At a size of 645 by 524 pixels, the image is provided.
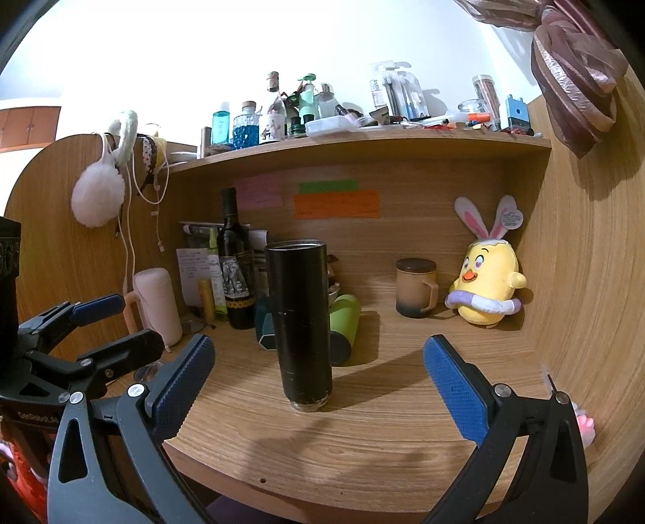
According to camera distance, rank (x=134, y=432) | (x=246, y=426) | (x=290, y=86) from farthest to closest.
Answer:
(x=290, y=86) > (x=246, y=426) > (x=134, y=432)

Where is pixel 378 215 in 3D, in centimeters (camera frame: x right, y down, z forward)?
(14.2, -12.2, 56.2)

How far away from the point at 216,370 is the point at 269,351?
0.104m

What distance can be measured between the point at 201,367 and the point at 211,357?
0.034 feet

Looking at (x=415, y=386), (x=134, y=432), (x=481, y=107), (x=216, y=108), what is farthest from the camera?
(x=216, y=108)

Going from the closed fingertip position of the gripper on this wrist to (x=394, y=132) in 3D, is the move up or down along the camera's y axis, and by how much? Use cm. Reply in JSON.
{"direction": "up", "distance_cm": 23.4}

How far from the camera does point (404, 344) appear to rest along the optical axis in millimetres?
420

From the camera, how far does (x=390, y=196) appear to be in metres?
0.542

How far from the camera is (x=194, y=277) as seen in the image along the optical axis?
55.2 cm

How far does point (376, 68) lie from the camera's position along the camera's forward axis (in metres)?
0.420

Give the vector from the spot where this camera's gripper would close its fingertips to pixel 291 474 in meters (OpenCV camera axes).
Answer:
(-0.028, 0.172, 0.057)

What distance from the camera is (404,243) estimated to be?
1.840 feet

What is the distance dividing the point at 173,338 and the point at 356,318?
366mm

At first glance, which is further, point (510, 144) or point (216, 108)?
point (216, 108)

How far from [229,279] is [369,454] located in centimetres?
39.8

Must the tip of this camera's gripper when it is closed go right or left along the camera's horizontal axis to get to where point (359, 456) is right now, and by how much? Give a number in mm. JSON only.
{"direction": "right", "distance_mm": 43}

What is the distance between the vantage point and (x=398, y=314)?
1.760 feet

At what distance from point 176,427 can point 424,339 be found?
44.6 cm

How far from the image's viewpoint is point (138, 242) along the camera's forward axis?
0.425 metres

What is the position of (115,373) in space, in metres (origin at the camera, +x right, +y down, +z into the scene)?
(-0.099, 0.052, 0.084)

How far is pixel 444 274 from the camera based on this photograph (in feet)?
1.805

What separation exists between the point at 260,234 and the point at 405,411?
43.0 cm

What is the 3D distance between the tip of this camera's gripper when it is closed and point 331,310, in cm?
32.2

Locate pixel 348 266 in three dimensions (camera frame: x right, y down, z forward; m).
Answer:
(0.075, -0.003, 0.614)

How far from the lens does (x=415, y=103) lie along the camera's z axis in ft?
1.413

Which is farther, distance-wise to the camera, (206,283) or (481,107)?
(206,283)
